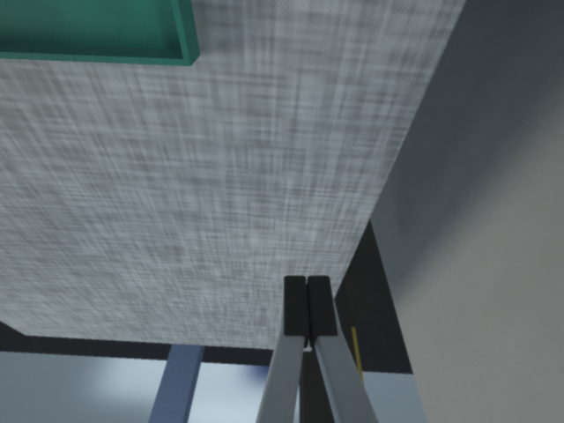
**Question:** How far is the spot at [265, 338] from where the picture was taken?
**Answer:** 55.6 cm

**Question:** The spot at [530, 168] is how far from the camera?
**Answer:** 35.2 cm

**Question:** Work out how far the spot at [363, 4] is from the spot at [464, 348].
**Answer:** 53.2 cm

